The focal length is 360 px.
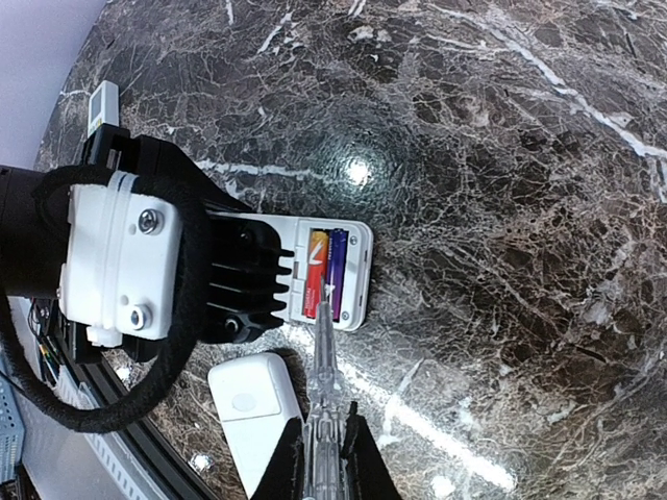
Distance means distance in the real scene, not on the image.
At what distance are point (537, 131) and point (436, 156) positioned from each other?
0.054 m

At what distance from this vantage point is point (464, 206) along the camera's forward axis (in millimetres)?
161

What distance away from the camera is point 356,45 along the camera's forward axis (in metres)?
0.193

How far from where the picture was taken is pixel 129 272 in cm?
8.8

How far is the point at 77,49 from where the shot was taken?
1.365ft

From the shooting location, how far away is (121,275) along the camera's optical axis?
8.9 cm

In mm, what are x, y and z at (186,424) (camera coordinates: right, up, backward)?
(-103, -130, -233)

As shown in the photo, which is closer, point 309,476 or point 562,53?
point 309,476

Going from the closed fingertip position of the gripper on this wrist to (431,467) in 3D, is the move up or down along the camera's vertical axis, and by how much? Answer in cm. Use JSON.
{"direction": "down", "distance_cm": 6.0}

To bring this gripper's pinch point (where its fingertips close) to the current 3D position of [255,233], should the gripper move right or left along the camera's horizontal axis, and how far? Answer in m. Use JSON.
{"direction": "left", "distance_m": 0.018}

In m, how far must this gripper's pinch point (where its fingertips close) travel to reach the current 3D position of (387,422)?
0.090

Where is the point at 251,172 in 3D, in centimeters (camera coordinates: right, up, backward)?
(-4.6, 4.9, -21.9)

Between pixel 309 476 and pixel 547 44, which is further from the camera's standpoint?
pixel 547 44

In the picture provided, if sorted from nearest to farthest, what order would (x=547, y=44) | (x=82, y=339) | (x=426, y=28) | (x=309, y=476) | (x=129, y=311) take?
1. (x=309, y=476)
2. (x=129, y=311)
3. (x=82, y=339)
4. (x=547, y=44)
5. (x=426, y=28)

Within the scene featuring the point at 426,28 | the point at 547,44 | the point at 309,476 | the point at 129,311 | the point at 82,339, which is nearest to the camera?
the point at 309,476

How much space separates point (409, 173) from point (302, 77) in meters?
0.096

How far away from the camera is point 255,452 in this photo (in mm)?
182

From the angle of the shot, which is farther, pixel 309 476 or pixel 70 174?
pixel 70 174

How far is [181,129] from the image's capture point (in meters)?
0.256

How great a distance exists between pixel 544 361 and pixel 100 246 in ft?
0.598

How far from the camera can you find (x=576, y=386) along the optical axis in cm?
12.9

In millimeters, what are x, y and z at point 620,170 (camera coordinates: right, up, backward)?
(141, 38, -126)

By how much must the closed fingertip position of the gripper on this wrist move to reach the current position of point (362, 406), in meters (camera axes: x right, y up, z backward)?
(0.020, -0.030, -0.082)

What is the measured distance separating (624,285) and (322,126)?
181 millimetres

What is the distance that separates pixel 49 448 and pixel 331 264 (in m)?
0.538

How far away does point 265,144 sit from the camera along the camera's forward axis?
0.217 meters

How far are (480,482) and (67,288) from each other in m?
0.202
